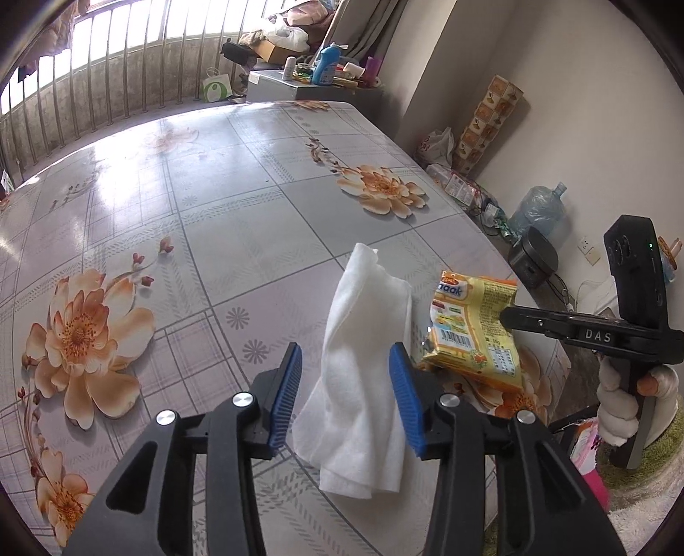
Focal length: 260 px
Guess how far the spot at (x=183, y=272) is from the lens.
Roughly 14.8 cm

The table located at (x=240, y=180) — depth?
Roughly 21.4 cm

camera to the spot at (x=297, y=105) distance pls
Roughly 34.4 cm

How far off is the white tissue located at (x=364, y=364) from whoever took this picture?
Roughly 14.1 cm

